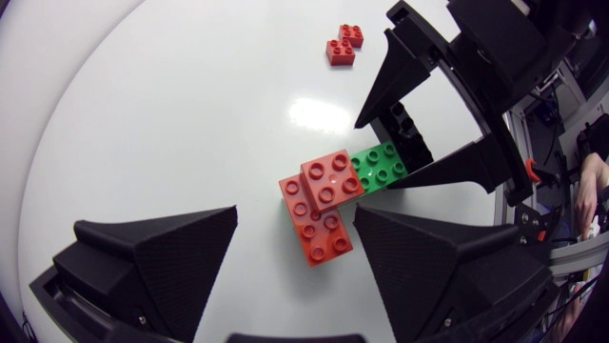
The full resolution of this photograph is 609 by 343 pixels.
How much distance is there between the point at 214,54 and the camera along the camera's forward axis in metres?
0.275

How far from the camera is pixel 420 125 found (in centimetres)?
23.2

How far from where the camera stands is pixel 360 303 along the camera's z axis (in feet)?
0.530

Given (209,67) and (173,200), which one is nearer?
(173,200)

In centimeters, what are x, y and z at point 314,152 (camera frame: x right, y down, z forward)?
(2.0, -0.2, 21.8)

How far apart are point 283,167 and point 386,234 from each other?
0.467 feet

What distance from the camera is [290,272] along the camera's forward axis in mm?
175

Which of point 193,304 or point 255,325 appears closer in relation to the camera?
point 193,304

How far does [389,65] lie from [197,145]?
201mm

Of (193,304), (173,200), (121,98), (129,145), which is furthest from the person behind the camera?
(121,98)

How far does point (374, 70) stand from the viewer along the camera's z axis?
0.865 ft

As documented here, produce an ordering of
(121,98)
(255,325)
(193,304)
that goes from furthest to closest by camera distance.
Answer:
(121,98), (255,325), (193,304)

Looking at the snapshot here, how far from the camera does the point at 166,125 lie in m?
0.231

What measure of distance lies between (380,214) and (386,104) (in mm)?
103

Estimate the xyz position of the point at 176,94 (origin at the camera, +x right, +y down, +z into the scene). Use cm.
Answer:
(-15.6, -8.0, 24.8)

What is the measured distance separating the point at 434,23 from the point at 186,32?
504 mm

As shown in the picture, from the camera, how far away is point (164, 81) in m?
0.259

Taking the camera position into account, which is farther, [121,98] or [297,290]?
[121,98]

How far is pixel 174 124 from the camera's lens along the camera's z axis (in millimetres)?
231

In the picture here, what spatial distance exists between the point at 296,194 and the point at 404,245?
0.085 metres

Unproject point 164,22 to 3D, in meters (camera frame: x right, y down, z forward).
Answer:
(-0.272, -0.276, 0.326)

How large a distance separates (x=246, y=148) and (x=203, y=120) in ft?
0.219

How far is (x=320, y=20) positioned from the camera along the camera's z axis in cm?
30.7
